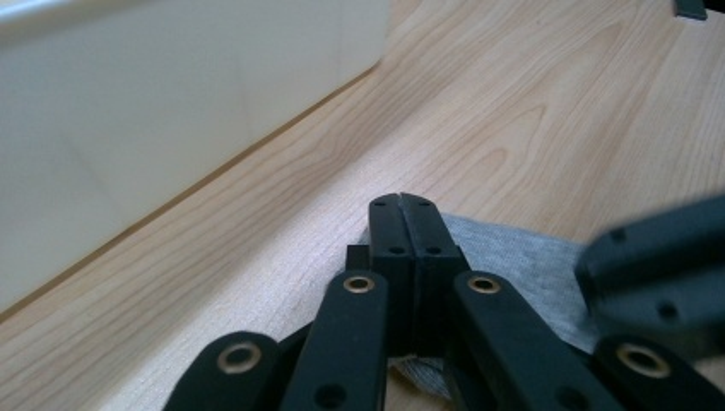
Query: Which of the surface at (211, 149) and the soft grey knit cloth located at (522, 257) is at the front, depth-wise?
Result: The soft grey knit cloth located at (522, 257).
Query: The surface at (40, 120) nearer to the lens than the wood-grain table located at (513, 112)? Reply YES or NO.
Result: YES.
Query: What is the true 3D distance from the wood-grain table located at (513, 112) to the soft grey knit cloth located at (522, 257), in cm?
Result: 10.8 centimeters.
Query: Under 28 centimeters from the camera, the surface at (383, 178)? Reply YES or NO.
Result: YES.
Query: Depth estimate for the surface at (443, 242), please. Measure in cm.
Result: 8.5 centimeters.
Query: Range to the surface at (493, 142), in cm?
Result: 17.7 centimeters.
